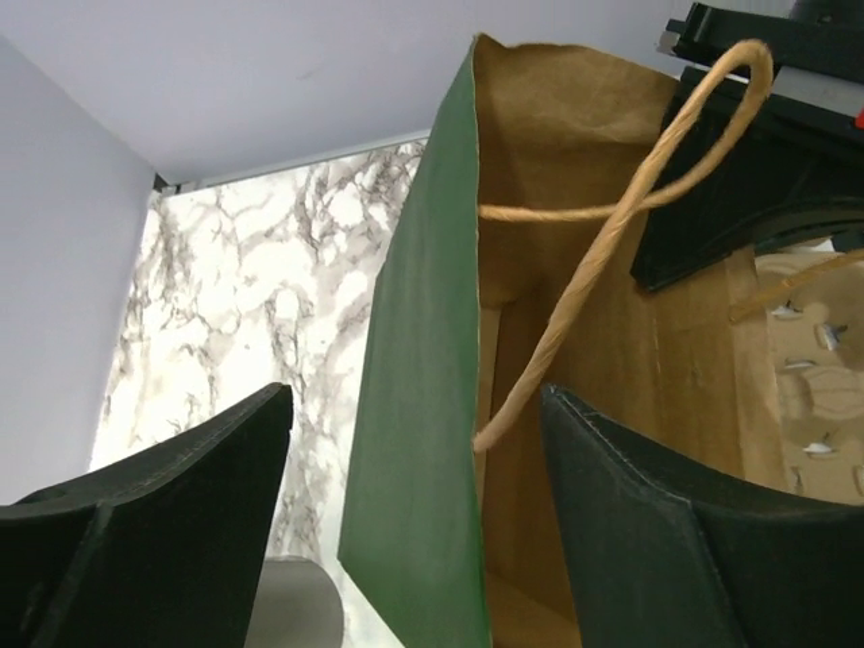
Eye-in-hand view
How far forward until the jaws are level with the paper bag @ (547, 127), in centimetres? Roughly 11.9 centimeters
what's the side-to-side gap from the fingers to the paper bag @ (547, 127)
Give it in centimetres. Right 5.2 centimeters
